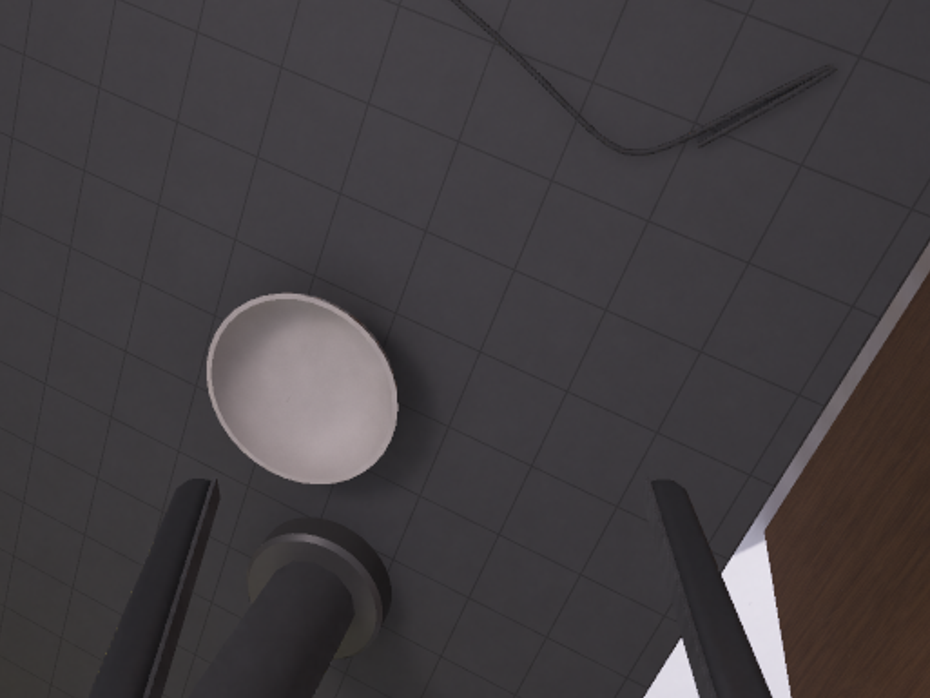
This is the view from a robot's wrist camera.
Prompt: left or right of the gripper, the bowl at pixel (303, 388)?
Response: Left, no doubt.

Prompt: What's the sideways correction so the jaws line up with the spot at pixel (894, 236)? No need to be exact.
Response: It's 206 mm to the right.

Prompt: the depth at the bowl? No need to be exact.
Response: Estimated at 469 mm.

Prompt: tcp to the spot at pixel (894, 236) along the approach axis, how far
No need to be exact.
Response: 234 mm along the approach axis.

